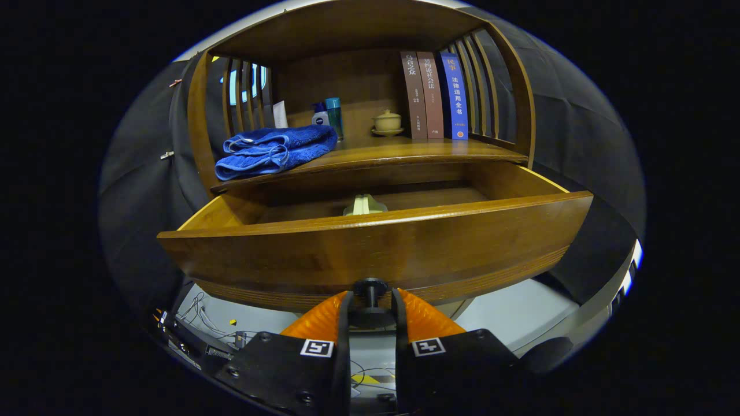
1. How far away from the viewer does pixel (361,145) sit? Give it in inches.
approx. 13.6 inches
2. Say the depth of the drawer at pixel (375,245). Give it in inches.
approx. 4.5 inches
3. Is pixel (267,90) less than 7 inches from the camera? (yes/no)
no
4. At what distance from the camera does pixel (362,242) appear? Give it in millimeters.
approx. 114 millimeters
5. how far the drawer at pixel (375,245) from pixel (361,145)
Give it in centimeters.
approx. 29.1 centimeters
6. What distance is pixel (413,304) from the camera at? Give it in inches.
approx. 4.0 inches
